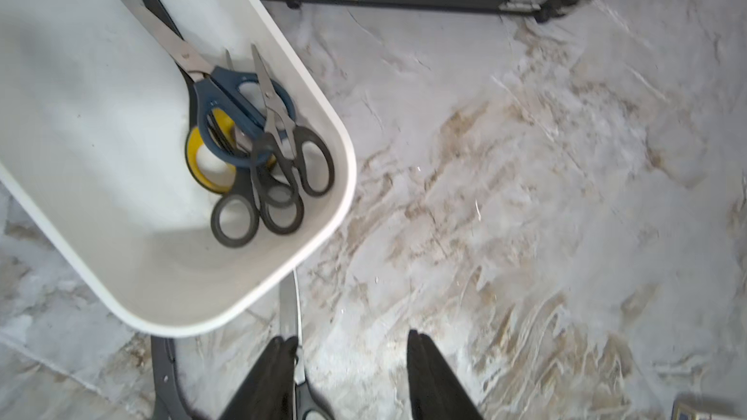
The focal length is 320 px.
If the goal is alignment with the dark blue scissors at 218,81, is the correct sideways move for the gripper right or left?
left
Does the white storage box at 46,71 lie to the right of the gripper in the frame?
no
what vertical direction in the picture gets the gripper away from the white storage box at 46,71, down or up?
down
